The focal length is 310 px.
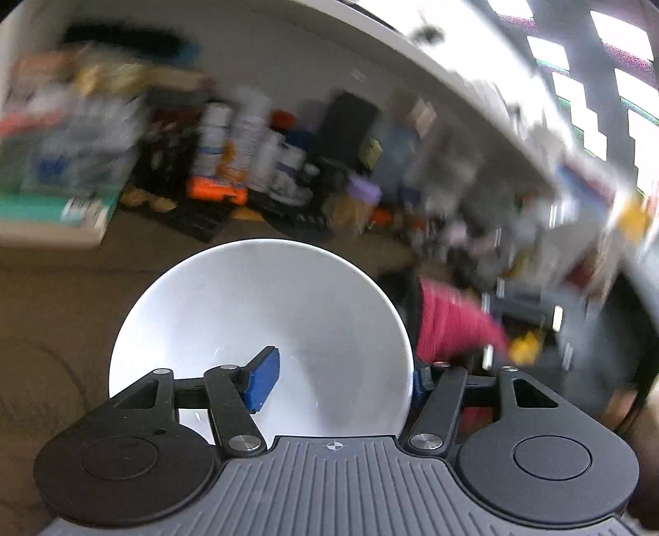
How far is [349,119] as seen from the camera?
302 millimetres

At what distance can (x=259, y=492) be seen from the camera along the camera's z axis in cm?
4.5

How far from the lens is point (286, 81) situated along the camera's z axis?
362 mm

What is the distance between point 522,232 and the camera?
48.6 cm

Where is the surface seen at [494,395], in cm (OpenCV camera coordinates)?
(4.8, 3.5, 7.9)

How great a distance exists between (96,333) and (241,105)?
28.5 centimetres

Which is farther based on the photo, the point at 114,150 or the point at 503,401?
the point at 114,150

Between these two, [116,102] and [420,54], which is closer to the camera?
[116,102]

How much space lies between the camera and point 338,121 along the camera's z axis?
29.7cm

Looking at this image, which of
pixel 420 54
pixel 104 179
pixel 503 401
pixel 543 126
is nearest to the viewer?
pixel 503 401

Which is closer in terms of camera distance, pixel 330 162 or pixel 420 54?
pixel 420 54

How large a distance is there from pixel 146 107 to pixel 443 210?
18.67 inches

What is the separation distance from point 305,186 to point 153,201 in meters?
0.17

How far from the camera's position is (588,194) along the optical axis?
453 mm

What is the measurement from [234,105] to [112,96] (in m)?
0.16

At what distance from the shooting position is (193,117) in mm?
301

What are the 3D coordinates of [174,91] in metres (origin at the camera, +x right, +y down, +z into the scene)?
(-0.181, -0.207, 0.261)

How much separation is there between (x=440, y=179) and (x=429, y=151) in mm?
60

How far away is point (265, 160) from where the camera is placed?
34.8cm

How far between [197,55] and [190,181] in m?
0.18

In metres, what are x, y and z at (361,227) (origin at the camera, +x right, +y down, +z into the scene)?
(0.034, -0.065, 0.397)

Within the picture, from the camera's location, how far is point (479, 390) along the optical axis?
0.08 m

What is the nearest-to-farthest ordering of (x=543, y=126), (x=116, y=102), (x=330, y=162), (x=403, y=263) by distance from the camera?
(x=116, y=102)
(x=330, y=162)
(x=403, y=263)
(x=543, y=126)
